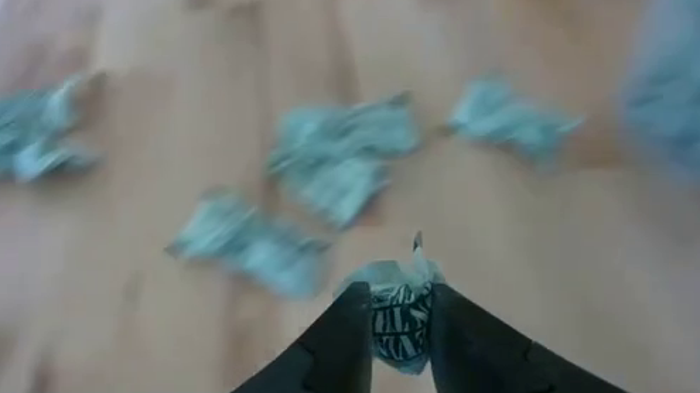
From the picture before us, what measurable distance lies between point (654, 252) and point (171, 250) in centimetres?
18.8

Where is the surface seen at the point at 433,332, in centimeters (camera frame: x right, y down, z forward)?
(1.7, 2.8, 9.2)

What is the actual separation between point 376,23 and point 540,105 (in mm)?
98

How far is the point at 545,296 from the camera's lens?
165mm

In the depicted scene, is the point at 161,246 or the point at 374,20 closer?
the point at 161,246

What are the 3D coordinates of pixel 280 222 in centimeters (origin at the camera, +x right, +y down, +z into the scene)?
(-2.7, 1.0, 18.1)

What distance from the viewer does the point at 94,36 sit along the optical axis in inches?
9.93

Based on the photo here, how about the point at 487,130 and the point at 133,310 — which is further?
the point at 487,130

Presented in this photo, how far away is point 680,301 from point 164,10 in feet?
0.93

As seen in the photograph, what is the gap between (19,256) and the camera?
17.9 cm

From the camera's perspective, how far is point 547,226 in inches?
7.13

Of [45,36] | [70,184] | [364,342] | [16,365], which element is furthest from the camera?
[45,36]

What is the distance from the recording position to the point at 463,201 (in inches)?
7.44

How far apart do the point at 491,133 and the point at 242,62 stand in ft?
0.42

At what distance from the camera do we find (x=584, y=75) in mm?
228

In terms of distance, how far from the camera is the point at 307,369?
6.4cm

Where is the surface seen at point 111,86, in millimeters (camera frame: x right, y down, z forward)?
(-118, -54, 230)

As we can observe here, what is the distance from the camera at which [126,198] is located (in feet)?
0.63

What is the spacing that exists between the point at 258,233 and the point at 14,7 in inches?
8.57

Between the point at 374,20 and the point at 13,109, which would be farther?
the point at 374,20

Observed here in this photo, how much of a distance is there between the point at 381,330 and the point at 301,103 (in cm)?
14.2

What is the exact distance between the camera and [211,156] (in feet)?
0.67

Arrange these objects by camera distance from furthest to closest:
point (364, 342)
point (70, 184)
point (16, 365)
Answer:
point (70, 184) → point (16, 365) → point (364, 342)
